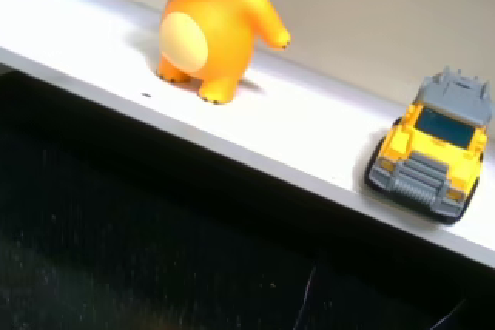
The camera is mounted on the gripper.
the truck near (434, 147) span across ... 0.055 m.
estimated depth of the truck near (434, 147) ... 0.278 m.
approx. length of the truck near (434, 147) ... 0.089 m.
